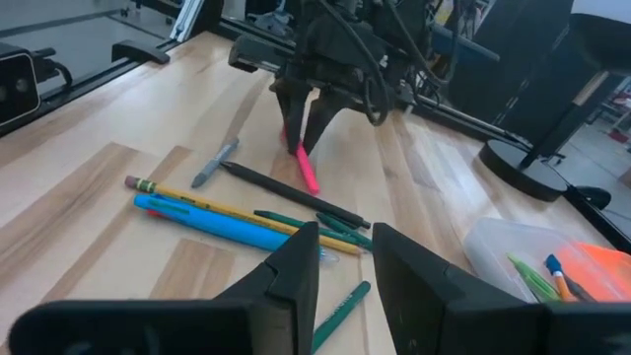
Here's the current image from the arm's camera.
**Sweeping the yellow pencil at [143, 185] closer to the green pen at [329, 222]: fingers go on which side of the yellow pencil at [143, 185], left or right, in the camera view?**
left

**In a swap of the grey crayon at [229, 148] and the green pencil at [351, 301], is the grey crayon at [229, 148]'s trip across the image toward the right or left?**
right

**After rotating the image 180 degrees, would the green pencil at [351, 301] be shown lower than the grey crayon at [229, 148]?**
no

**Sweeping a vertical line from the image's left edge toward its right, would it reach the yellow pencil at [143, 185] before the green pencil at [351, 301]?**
yes

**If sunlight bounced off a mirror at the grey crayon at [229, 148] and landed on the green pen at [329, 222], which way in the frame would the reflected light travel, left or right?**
right

